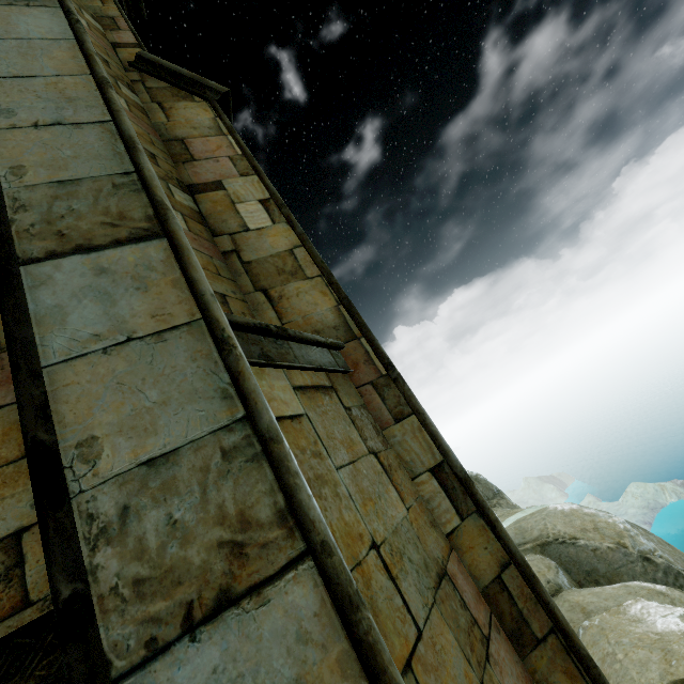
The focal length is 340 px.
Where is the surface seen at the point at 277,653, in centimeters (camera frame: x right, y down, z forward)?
(-20, 96, 106)

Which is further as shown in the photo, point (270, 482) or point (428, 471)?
point (428, 471)

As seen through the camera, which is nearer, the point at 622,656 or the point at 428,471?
the point at 428,471

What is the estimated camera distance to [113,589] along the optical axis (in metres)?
1.06

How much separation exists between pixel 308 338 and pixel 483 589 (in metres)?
2.15

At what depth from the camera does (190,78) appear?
4.75m

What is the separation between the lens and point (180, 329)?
1.55 m

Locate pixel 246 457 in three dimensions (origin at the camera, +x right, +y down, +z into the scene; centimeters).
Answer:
(-37, 45, 133)

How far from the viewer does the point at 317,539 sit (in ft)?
3.95

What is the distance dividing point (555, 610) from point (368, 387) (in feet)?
6.56

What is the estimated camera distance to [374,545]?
1.78 metres

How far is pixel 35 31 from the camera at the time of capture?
2541mm

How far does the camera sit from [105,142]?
81.8 inches

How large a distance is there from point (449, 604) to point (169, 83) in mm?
6558

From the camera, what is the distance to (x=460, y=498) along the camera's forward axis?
2.66 metres

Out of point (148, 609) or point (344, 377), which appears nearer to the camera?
point (148, 609)

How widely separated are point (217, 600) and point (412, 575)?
1.19 metres

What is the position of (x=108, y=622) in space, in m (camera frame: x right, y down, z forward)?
(-0.70, 0.84, 1.02)

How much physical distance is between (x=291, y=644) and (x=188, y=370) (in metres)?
1.04

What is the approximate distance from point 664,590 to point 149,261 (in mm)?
6883

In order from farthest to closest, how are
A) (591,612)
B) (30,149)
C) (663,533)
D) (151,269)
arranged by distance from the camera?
1. (663,533)
2. (591,612)
3. (30,149)
4. (151,269)

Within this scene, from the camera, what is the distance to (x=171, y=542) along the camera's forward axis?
1.15 m

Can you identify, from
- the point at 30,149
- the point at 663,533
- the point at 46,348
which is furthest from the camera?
the point at 663,533
